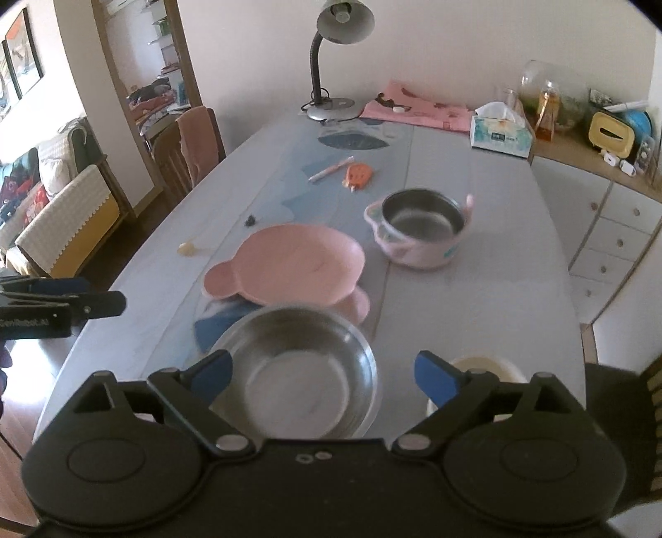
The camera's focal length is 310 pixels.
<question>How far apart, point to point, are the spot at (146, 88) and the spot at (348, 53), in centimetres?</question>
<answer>roughly 360.3 centimetres</answer>
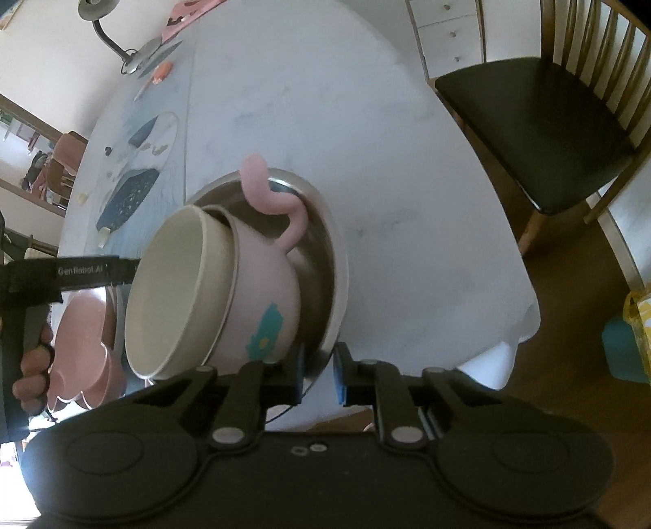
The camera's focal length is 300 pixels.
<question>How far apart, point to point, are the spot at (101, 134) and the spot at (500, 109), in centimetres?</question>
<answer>roughly 102.8 centimetres</answer>
